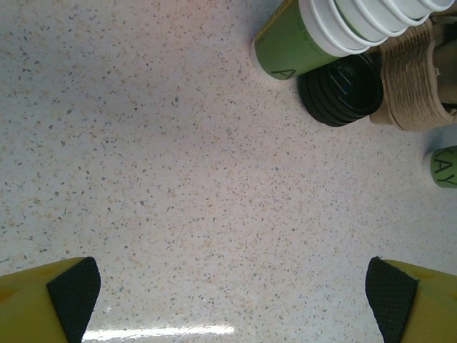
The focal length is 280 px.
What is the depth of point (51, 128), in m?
0.221
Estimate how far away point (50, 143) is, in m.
0.220
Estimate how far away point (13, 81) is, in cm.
21.2
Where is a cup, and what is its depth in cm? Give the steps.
Pixel: (440, 162)
Opposite edges: (439, 149), (439, 186)
Apparent size = 186 - 149 = 37 px
True size ≈ 6.0 cm
Depth = focal length · true size / apparent size = 280 · 6.0 / 37 = 45.4 cm
